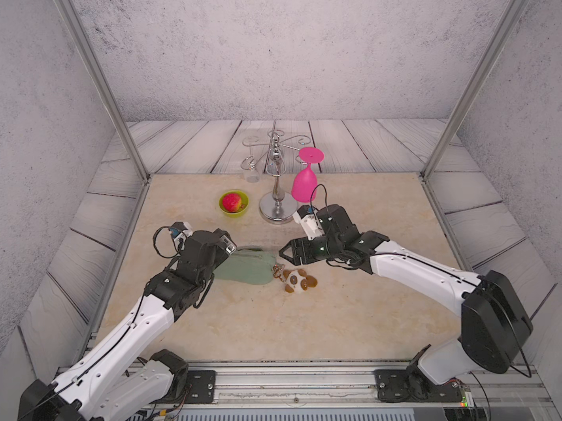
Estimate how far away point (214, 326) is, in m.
0.85
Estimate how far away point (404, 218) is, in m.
1.09
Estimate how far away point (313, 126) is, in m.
1.09
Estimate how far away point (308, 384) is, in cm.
76.0
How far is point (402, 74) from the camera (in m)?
0.95
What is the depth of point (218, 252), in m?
0.62
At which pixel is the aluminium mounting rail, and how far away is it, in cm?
(310, 391), 74.8 cm
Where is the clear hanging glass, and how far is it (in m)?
(252, 172), 1.063 m
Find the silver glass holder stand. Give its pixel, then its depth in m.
(278, 207), 1.113 m
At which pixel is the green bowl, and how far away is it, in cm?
(244, 200), 109.9 cm
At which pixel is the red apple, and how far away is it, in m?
(231, 202), 1.068 m
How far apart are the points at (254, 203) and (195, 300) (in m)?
0.58
